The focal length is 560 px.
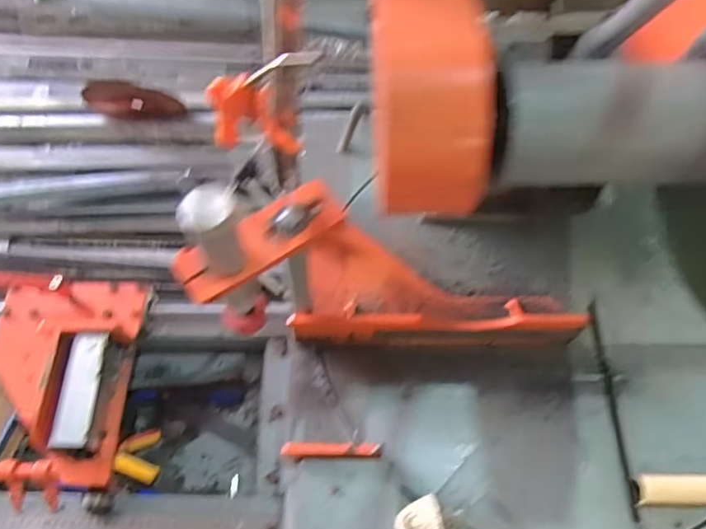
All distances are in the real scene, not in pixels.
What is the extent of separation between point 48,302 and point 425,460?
0.532m

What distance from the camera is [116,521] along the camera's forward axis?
26.14 inches

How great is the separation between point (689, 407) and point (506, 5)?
1.642 feet

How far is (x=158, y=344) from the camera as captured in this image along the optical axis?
0.768 metres

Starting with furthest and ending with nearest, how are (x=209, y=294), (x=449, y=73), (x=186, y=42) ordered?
(x=186, y=42)
(x=209, y=294)
(x=449, y=73)

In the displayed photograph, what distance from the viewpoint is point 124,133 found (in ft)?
5.319

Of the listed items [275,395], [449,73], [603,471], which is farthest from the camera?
[275,395]

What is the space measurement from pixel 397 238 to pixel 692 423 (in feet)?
1.342

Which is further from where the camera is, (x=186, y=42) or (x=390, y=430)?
(x=186, y=42)

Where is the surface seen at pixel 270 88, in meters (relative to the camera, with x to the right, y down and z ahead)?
(-0.081, -0.171, 0.547)

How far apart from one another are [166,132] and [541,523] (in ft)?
4.654

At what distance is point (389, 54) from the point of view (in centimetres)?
35.8

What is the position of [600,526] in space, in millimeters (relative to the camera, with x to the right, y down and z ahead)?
(262, 277, 600)

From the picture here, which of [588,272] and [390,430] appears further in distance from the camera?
[588,272]

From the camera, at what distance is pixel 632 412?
664 mm

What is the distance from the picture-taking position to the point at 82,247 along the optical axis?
5.070 ft

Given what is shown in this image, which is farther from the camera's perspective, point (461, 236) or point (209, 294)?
point (461, 236)

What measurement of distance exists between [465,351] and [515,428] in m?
0.103

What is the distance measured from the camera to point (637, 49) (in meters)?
0.518

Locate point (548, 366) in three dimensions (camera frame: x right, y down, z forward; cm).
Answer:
(23.3, 12.1, 67.6)

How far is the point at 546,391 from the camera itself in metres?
0.665

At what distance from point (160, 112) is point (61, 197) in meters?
0.377

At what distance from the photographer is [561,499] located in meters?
0.612
